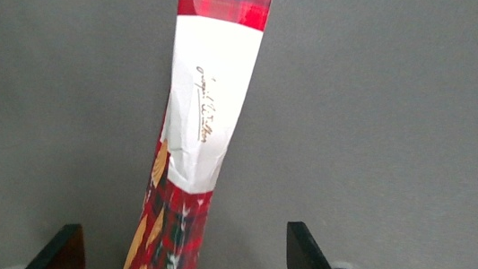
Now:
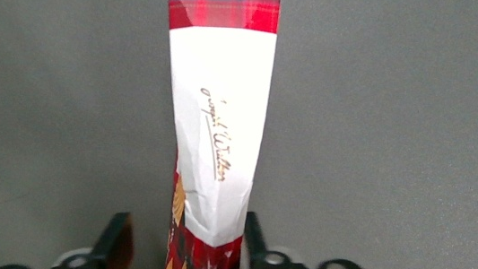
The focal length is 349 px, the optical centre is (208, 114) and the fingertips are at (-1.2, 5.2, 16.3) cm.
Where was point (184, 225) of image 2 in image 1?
[166, 178]
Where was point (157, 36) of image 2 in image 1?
[159, 18]
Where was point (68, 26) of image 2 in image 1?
out of view
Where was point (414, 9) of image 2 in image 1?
[385, 29]
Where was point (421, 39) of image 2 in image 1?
[386, 56]
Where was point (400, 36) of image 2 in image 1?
[370, 50]
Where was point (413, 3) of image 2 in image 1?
[385, 24]
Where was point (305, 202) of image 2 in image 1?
[268, 182]
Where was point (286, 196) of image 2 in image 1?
[252, 175]
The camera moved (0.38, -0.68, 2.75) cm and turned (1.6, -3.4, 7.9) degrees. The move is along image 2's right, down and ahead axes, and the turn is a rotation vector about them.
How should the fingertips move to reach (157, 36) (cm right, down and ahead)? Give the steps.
In image 1: (159, 18)
Lens distortion: small
Corrected for the turn = (159, 18) rotated by (-1.6, 3.4, -7.9) degrees = (168, 35)
Parallax in x = 168 - 157 = 11 px
Pixels from centre = 168 - 208 = -40 px
Depth = (focal length * move right - pixels from centre * move ahead) / parallax = (349 * 0.38 - (-40) * 2.75) / 11 = (132.62 - (-110)) / 11 = 242.62 / 11 = 22.1 cm
Right of the camera = (x - centre x) * depth / focal length = (157 - 208) * 22.1 / 349 = -3.2 cm
Down from the camera = (y - centre y) * depth / focal length = (36 - 114) * 22.1 / 349 = -4.9 cm
Offset = (right, down, depth) - fingertips = (-3.2, -4.9, 22.1) - (-1.2, 5.2, 16.3) = (-2.0, -10.1, 5.8) cm
If I closed now, would that point be between the fingertips? no
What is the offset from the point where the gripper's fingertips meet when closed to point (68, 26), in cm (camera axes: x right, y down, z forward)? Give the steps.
In image 1: out of view, so can't triangulate
Depth by eye ≈ 22.4 cm
Right of the camera = (x - centre x) * depth / focal length = (68 - 208) * 22.4 / 349 = -9.0 cm
Down from the camera = (y - centre y) * depth / focal length = (26 - 114) * 22.4 / 349 = -5.6 cm
Offset = (right, down, depth) - fingertips = (-9.0, -5.6, 22.4) - (-1.2, 5.2, 16.3) = (-7.8, -10.8, 6.1) cm
If I closed now, would that point be between the fingertips? no
